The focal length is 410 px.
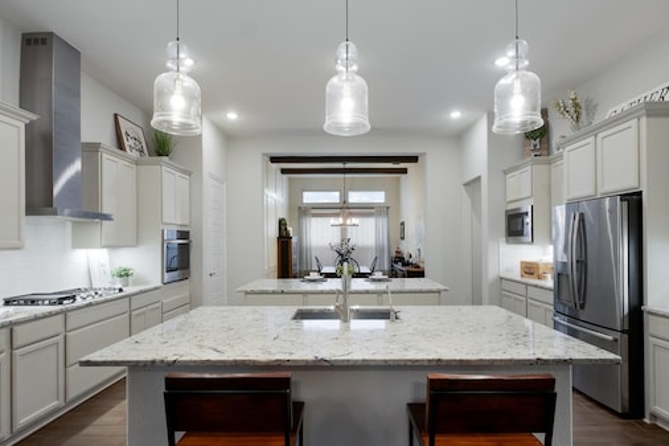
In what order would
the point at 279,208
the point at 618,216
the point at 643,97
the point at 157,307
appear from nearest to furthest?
the point at 618,216 → the point at 643,97 → the point at 157,307 → the point at 279,208

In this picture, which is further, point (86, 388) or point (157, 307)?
point (157, 307)

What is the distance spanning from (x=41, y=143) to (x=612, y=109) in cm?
513

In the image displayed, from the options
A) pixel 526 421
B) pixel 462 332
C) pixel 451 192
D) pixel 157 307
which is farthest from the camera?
pixel 451 192

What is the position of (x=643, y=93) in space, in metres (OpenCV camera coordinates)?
(2.76, -1.15, 3.65)

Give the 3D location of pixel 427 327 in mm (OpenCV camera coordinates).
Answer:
(511, 574, 2200)

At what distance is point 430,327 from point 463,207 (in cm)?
460

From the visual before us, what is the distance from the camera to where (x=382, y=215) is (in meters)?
11.8

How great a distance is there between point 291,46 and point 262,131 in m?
2.74

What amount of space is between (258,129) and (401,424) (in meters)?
5.12

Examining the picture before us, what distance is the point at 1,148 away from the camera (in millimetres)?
2875

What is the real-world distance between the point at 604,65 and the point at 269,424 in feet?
15.1

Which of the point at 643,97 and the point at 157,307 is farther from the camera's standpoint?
the point at 157,307

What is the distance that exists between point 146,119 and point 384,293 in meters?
3.98

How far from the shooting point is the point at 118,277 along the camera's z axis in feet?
14.6

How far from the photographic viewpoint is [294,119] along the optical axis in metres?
5.82

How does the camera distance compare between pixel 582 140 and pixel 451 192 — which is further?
pixel 451 192

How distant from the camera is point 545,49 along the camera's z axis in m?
3.76

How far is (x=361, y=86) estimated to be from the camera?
7.21ft

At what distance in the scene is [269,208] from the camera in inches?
305

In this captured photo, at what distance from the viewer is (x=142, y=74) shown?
4.33 metres

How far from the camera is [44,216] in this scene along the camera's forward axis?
3317 mm

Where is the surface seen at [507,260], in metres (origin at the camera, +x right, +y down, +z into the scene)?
(2.28, 0.50, 5.33)
